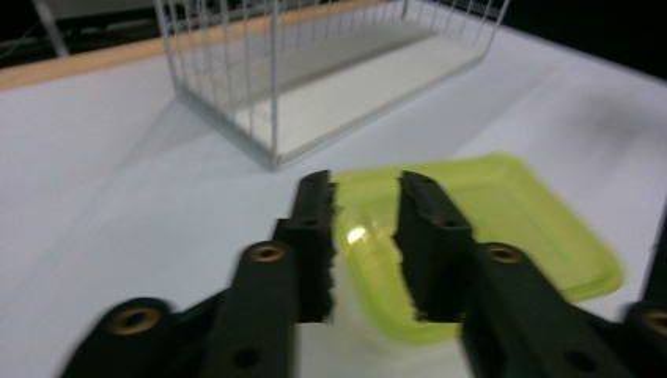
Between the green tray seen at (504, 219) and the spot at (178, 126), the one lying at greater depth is the spot at (178, 126).
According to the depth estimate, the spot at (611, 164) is 34 cm from the camera.
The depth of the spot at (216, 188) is 26 cm.
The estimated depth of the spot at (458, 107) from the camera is 39 cm.
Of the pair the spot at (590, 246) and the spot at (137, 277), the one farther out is the spot at (590, 246).
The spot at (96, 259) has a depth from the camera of 21 cm.
